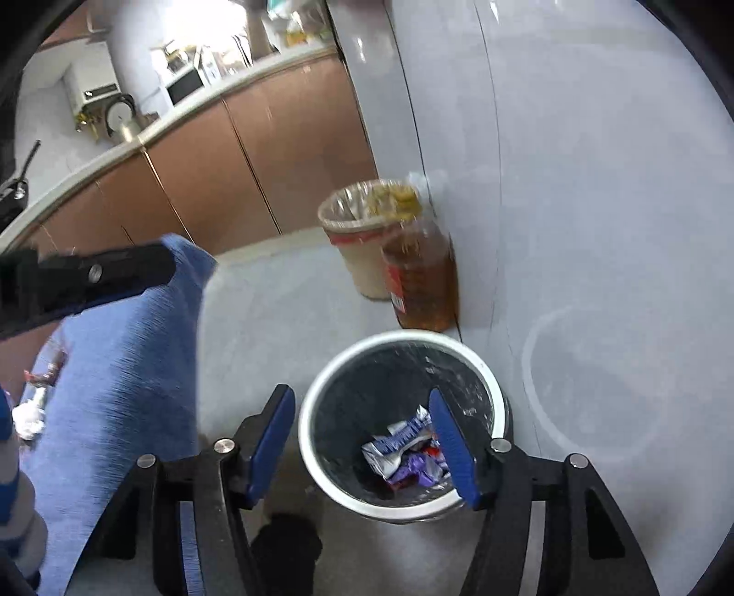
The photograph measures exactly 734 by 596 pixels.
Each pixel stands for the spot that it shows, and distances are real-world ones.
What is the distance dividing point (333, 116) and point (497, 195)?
80.4cm

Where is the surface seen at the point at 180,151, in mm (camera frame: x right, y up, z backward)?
(-724, 670, -805)

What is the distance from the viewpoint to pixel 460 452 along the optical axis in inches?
3.16

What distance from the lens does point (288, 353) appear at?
788 millimetres

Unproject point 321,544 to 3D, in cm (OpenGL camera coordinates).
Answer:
(-7.7, -42.6, -40.6)

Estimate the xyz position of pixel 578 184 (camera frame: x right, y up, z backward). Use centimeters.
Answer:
(11.9, 7.4, -10.7)

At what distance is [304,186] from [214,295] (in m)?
0.591

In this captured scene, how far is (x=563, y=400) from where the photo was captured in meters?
0.173

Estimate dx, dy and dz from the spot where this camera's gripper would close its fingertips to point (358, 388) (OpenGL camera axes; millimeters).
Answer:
(-6, -68, -294)

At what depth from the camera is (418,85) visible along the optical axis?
16.72 inches

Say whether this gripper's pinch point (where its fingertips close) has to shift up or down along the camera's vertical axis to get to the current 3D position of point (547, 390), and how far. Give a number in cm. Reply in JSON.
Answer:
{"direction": "down", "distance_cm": 2.6}

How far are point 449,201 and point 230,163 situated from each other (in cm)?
84.9

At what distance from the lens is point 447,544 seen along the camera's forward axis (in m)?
0.369

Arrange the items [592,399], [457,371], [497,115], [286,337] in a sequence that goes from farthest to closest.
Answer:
[286,337] > [457,371] > [497,115] > [592,399]

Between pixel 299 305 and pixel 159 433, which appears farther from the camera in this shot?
pixel 299 305

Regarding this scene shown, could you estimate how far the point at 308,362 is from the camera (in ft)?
2.458

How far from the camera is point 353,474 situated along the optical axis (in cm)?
34.7

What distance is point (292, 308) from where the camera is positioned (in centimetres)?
91.0

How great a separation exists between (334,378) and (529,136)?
0.357 meters

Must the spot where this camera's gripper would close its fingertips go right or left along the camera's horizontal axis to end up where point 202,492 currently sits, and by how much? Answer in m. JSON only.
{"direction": "left", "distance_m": 0.042}

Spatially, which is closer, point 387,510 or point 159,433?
point 159,433

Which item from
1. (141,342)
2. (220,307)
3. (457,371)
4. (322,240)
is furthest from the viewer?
(322,240)

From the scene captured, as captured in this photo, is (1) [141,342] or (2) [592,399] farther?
(1) [141,342]

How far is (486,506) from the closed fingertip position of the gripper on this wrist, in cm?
7.8

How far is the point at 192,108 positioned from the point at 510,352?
121.4 centimetres

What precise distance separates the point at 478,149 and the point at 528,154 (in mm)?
120

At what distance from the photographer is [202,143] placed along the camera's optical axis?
797 mm
